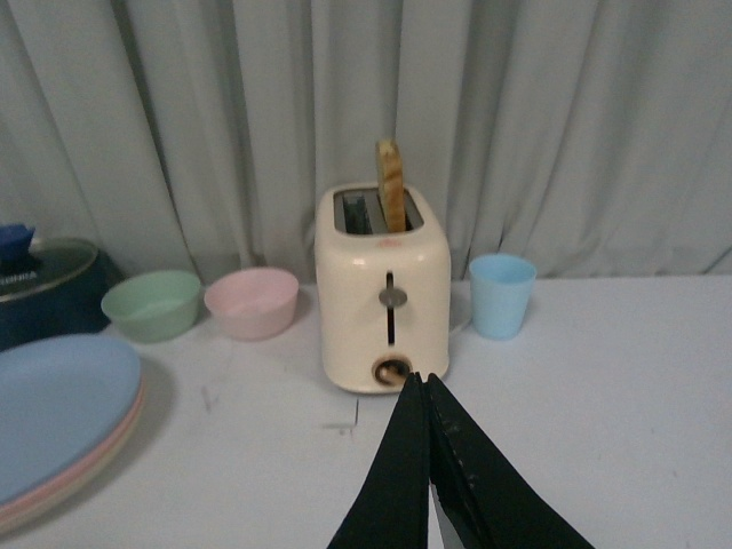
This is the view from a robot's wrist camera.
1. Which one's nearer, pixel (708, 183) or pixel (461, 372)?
pixel (461, 372)
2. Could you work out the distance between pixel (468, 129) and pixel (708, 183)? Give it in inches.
12.8 in
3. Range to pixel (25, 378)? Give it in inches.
19.3 in
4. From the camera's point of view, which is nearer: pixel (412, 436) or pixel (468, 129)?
pixel (412, 436)
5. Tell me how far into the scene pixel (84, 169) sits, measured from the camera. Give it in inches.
22.1 in
